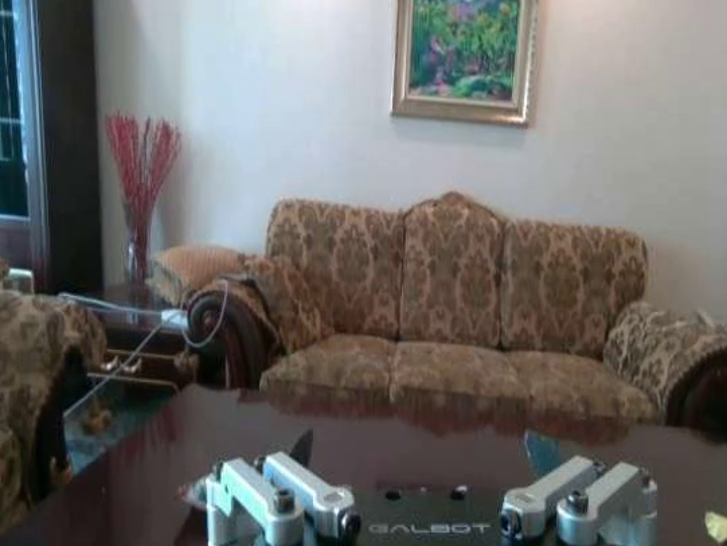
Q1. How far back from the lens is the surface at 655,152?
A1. 242.9 cm.

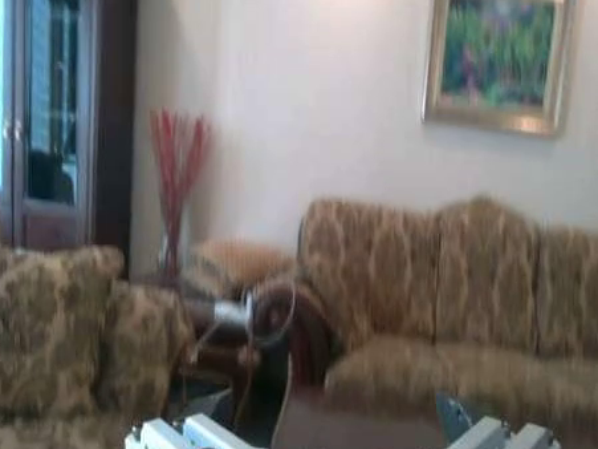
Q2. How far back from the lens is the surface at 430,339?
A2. 223.4 cm.

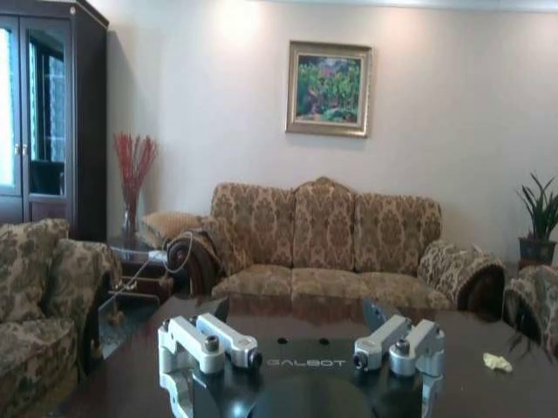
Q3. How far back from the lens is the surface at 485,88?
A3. 272.1 cm.

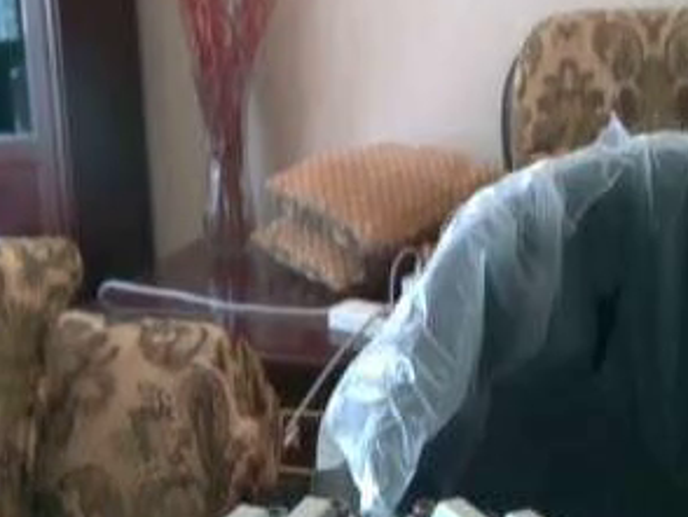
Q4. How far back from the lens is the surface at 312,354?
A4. 142.7 cm.

